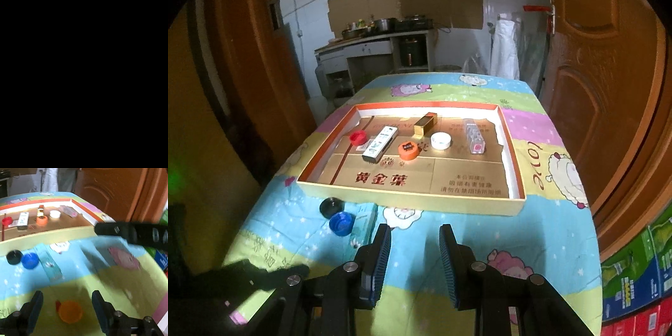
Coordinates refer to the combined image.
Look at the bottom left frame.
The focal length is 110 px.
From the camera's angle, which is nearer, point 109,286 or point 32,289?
point 32,289

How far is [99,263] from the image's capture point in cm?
21.0

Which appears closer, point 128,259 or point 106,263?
point 106,263

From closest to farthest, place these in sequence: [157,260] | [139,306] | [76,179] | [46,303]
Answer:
[46,303]
[139,306]
[157,260]
[76,179]

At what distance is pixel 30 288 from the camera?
0.450 ft

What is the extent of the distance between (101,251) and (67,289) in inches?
4.83

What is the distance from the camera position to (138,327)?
6.2cm

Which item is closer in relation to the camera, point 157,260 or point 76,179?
point 157,260

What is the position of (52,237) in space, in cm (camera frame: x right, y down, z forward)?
(-6.1, -2.9, 20.6)

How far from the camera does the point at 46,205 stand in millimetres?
360

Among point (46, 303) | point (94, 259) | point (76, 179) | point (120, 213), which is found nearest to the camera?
point (46, 303)

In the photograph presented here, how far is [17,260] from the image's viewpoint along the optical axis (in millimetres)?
158

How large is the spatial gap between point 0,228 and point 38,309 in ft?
0.803

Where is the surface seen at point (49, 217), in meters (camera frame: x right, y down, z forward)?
(-0.098, -0.105, 0.295)

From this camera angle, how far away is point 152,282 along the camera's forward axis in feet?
0.693

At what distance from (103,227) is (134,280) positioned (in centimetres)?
14.0

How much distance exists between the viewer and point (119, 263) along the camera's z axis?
224 mm

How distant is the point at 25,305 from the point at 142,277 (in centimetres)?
23.2

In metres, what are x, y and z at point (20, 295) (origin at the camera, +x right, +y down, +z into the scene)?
(-0.089, 0.060, 0.123)

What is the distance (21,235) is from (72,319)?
0.676 feet

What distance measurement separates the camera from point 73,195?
1.999 feet

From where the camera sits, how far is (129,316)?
0.140 meters

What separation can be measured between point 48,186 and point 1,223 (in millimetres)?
1407
